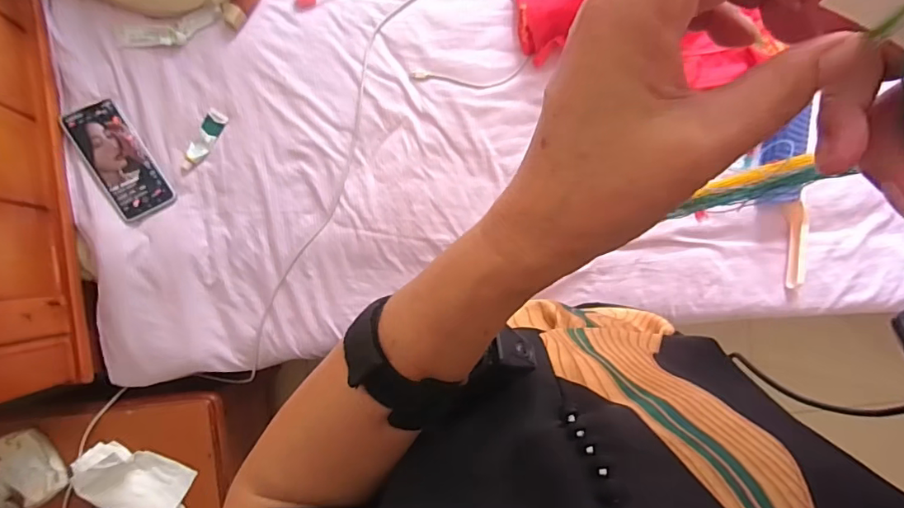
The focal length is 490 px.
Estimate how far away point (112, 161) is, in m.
0.688
